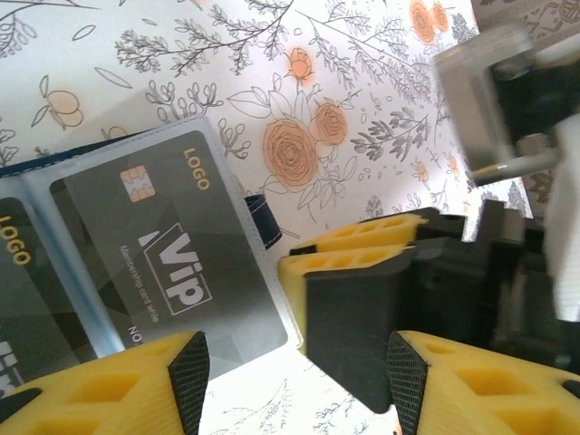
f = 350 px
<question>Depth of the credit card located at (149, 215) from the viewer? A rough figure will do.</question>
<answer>Around 122 millimeters.</answer>
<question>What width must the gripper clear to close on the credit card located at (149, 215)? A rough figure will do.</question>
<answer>Around 53 millimeters.</answer>
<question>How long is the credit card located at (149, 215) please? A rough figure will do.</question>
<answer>Around 85 millimeters.</answer>
